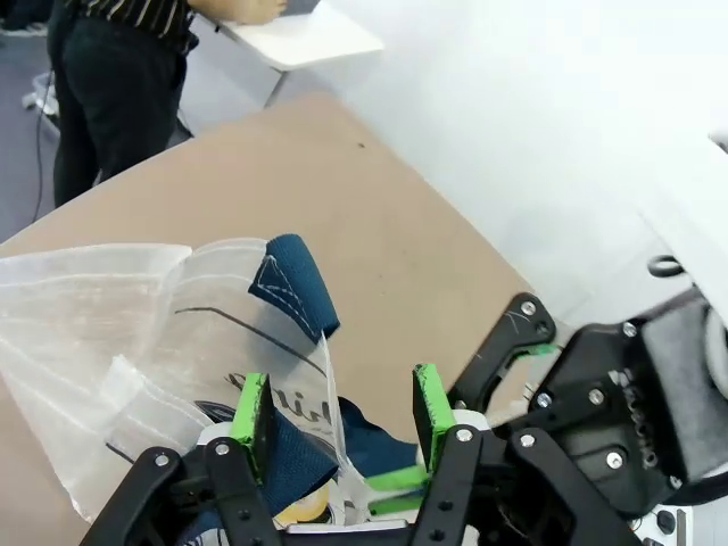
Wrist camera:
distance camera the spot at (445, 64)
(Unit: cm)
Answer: 107.5
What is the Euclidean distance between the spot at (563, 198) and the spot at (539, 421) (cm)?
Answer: 117.1
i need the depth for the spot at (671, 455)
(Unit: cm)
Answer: 10.5
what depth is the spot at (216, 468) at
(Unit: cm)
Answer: 9.1
